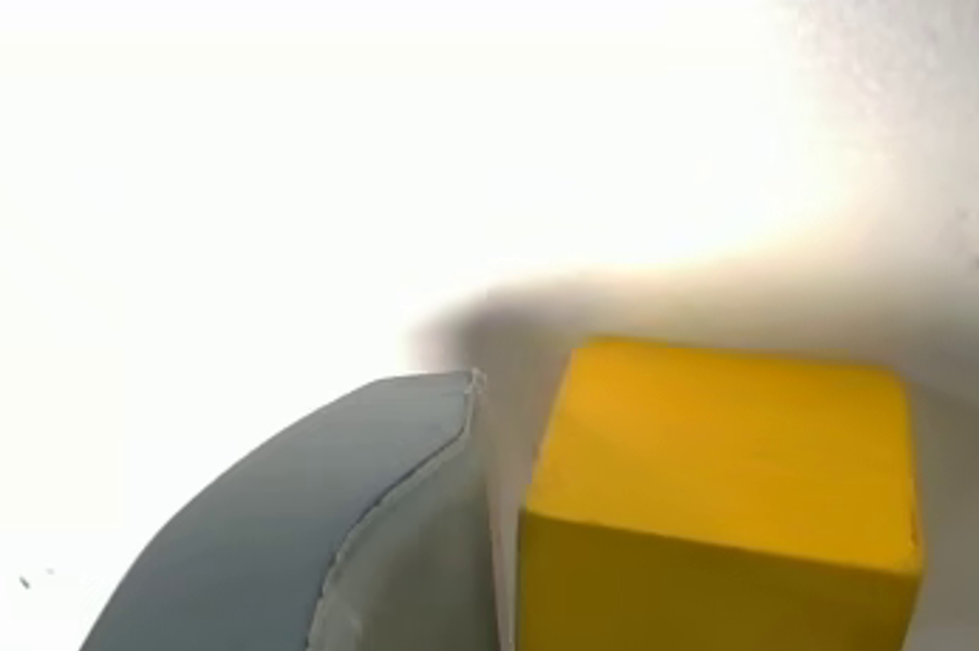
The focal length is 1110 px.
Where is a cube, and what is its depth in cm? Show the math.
Pixel: (720, 573)
Edges: (520, 557), (916, 603)
Size in pixels = √((916 - 520)² + (603 - 557)²) = 399 px
Actual size ≈ 3.9 cm
Depth = focal length × actual size / size in pixels = 1110 × 3.9 / 399 = 10.8 cm
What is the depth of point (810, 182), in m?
0.124
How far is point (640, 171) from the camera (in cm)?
12.9
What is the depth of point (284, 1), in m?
0.128
